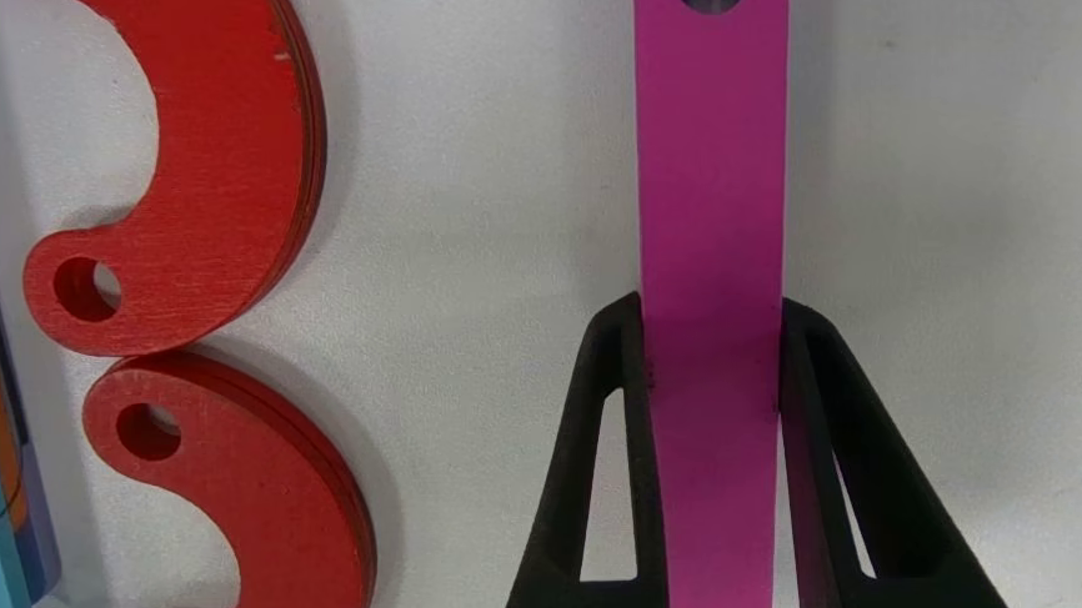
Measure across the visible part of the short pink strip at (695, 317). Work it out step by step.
Real size ≈ 1.9 cm
Endpoints: (642, 317), (781, 317)
Size in the image = 781 − 642 = 139 px
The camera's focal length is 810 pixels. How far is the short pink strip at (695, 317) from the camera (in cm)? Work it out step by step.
Distance from the camera = focal length × real size / size in the image = 810 × 1.9 / 139 = 11.1 cm
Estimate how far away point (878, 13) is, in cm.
11.2
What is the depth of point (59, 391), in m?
0.13
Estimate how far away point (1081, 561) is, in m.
0.14
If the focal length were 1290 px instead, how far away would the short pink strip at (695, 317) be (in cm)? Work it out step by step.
Distance from the camera = focal length × real size / size in the image = 1290 × 1.9 / 139 = 17.6 cm
